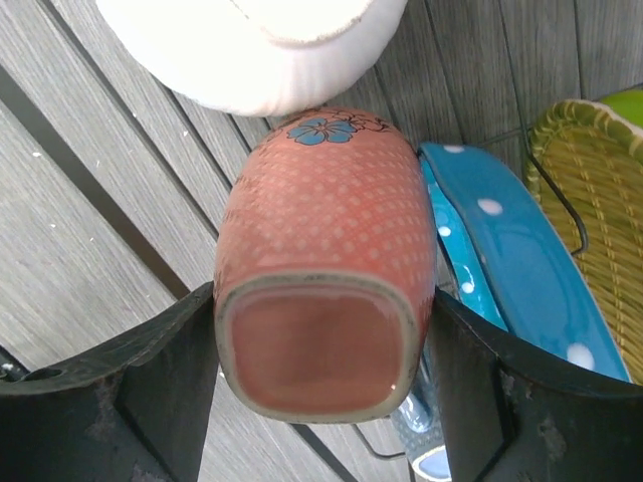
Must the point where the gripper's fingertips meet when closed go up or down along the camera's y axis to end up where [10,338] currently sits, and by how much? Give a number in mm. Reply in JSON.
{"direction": "down", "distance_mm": 58}

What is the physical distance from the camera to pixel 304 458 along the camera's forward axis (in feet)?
1.51

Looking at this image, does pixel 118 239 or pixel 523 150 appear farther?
pixel 118 239

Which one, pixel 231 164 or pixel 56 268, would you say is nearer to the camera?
pixel 231 164

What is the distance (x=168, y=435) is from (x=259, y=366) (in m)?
0.03

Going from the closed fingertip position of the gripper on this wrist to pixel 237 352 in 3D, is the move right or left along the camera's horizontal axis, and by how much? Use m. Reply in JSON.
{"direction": "left", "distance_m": 0.023}

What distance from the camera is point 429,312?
0.12 metres

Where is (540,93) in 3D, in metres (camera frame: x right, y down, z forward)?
(0.120, -0.081, 0.234)

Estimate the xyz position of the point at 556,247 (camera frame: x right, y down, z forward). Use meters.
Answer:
(0.073, 0.002, 0.133)

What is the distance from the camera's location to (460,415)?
0.10m

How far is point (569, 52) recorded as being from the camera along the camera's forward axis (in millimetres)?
221

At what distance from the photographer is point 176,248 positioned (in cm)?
29.0

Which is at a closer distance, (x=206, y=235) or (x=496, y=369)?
(x=496, y=369)

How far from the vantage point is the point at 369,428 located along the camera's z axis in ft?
1.40

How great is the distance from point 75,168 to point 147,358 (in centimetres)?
21.4

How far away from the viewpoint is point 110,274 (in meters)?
0.30

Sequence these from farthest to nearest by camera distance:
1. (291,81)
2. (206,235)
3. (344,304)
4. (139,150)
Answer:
(206,235)
(139,150)
(291,81)
(344,304)

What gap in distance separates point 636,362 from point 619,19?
176 millimetres

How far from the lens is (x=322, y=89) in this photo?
138mm

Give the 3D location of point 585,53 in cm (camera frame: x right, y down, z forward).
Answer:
(13.8, -9.8, 22.2)

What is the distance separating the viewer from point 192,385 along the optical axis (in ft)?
0.34

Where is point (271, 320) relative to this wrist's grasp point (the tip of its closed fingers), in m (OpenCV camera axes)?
(-0.014, 0.003, -0.040)

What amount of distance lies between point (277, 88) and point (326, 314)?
0.07 metres

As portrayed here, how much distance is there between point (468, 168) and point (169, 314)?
0.11m

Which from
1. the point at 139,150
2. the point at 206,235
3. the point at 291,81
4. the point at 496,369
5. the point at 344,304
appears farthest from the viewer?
the point at 206,235

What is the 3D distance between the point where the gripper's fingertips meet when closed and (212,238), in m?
0.16

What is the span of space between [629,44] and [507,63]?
2.49 inches
